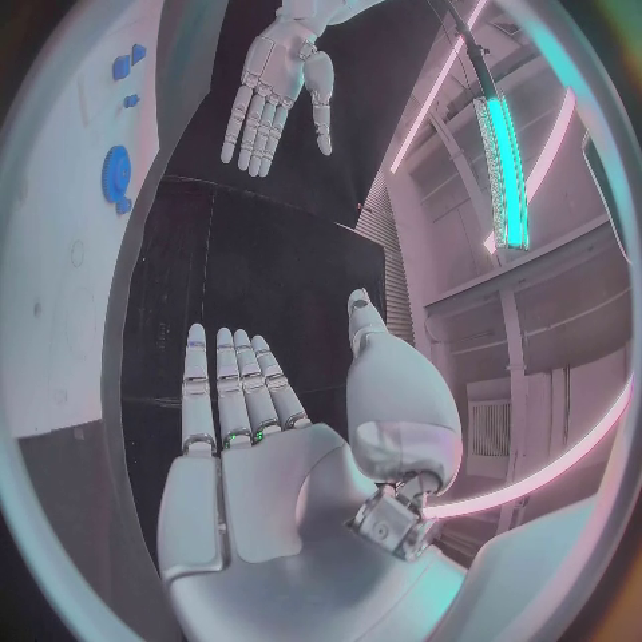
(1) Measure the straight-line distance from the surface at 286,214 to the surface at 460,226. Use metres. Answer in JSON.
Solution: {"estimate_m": 2.3}
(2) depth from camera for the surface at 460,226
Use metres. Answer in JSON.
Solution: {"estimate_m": 1.8}
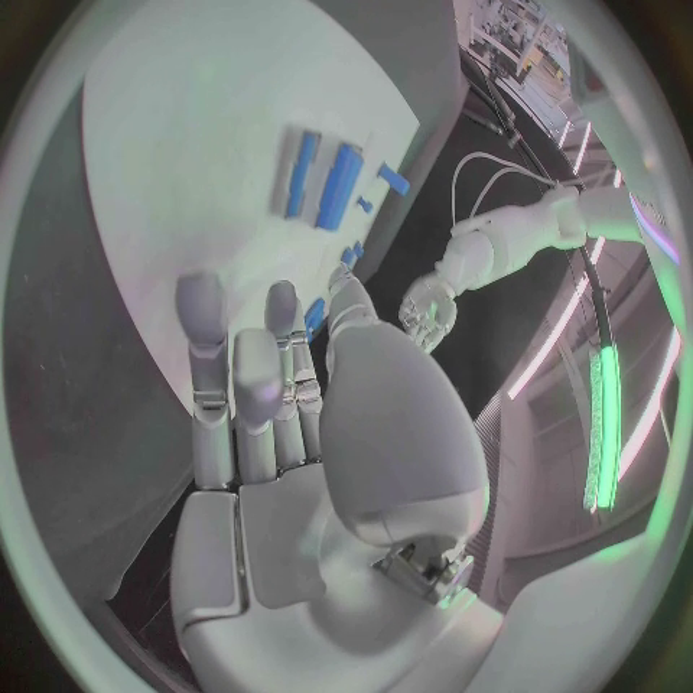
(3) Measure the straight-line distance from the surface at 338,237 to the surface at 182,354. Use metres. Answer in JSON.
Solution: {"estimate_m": 0.2}
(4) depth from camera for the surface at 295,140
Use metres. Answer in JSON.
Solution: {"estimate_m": 0.1}
